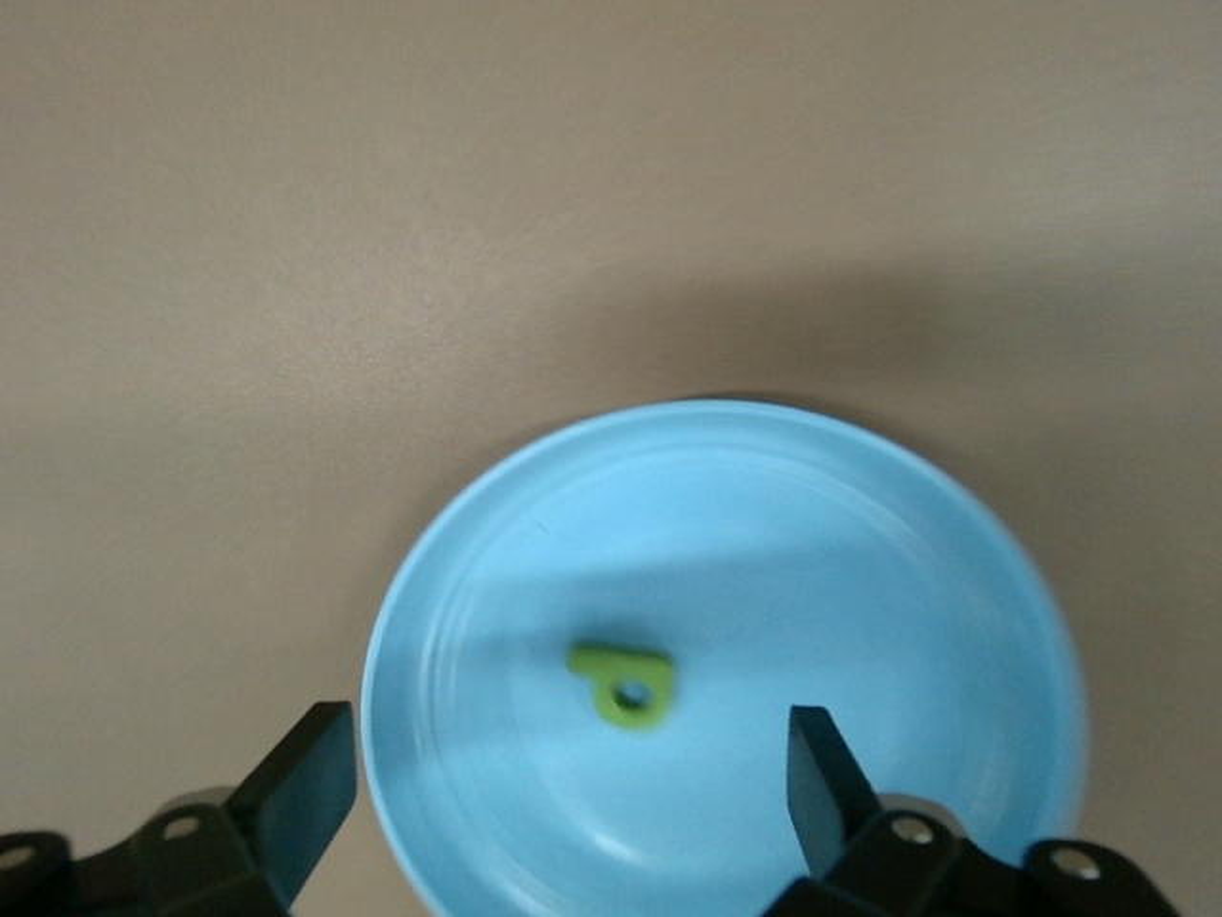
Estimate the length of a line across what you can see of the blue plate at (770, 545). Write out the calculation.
True size ≈ 18.9 cm
Edge pixels: (369, 659), (1074, 659)
Size in pixels = 1074 − 369 = 705 px
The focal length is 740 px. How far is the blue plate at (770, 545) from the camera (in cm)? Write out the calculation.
Distance from the camera = focal length × true size ÷ size in pixels = 740 × 18.9 ÷ 705 = 19.8 cm
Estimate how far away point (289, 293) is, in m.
0.216
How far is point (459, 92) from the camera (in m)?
0.201
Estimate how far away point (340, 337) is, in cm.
21.7
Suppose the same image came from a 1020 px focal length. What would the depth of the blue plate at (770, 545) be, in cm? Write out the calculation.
Distance from the camera = focal length × true size ÷ size in pixels = 1020 × 18.9 ÷ 705 = 27.3 cm
